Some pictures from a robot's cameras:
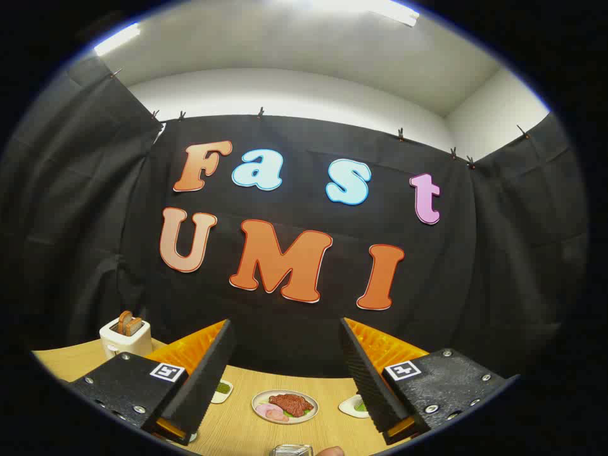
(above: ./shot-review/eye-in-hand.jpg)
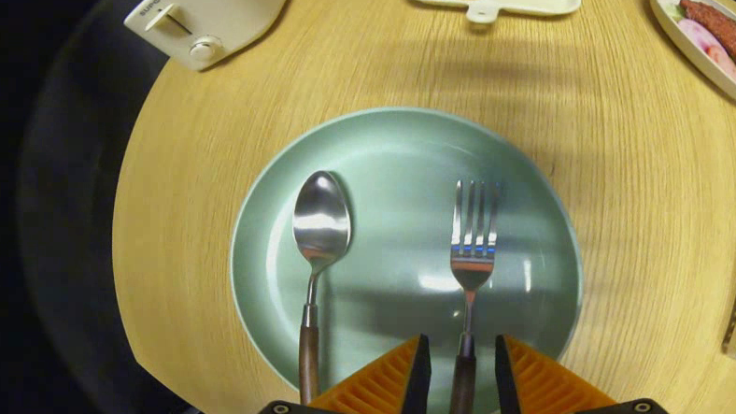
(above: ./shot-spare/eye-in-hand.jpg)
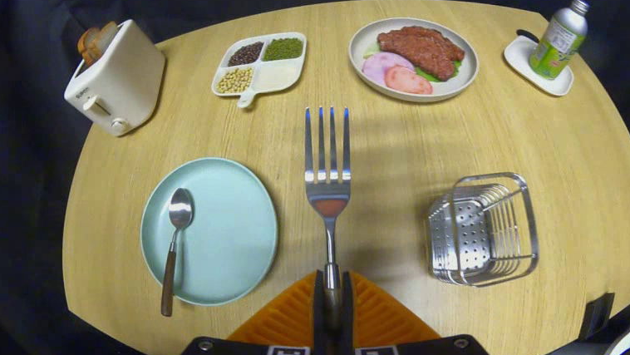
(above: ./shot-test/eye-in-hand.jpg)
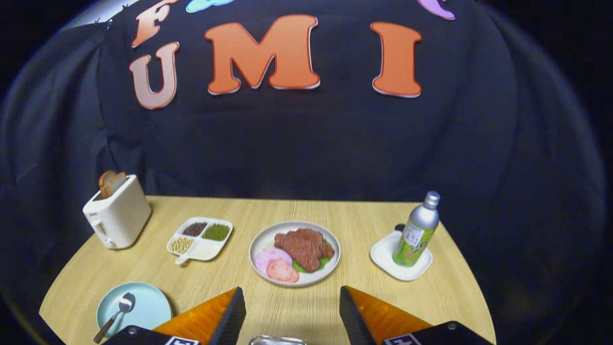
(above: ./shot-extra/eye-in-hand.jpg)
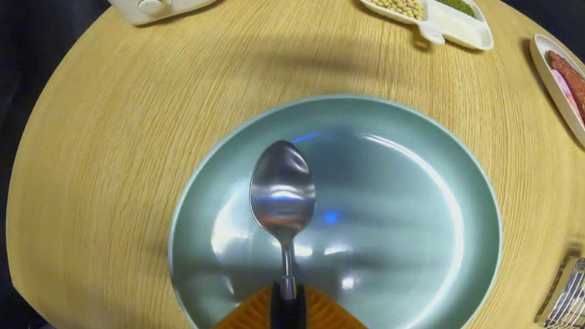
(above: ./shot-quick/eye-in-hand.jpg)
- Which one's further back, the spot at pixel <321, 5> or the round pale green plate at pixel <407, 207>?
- the spot at pixel <321, 5>
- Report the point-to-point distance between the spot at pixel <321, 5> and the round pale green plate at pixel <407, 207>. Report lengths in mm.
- 243 millimeters
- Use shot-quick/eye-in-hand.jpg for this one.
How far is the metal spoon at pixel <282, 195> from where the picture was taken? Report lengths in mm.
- 148 millimeters
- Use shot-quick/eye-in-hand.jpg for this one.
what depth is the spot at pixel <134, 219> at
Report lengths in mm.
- 174 millimeters
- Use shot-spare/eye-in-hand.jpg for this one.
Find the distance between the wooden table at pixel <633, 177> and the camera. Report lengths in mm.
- 141 millimeters
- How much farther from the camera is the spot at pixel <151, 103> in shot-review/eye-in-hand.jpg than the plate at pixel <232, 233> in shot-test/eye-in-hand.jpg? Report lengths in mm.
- 780 millimeters
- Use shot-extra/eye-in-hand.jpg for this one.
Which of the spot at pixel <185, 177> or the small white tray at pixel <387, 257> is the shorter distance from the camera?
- the small white tray at pixel <387, 257>
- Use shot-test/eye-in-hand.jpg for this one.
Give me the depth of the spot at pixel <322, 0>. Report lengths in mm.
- 560 millimeters
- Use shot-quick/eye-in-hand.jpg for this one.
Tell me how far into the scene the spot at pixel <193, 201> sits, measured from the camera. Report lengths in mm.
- 143 millimeters
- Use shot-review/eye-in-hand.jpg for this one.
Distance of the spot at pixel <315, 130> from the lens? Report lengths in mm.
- 917 millimeters
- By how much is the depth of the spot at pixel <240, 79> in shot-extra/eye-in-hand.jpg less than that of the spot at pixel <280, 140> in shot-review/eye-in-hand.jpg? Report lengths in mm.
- 306 millimeters
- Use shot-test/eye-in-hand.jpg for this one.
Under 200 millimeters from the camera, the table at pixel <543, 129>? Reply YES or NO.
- NO
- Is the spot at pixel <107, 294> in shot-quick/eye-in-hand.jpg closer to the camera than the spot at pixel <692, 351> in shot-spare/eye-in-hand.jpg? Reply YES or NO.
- NO
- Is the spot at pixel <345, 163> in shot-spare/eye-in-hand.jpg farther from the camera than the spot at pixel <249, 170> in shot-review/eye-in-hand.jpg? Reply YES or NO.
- NO
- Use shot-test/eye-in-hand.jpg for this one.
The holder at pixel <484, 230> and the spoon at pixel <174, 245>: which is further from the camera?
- the spoon
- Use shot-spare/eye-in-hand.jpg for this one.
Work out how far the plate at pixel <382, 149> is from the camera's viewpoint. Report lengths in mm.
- 188 millimeters
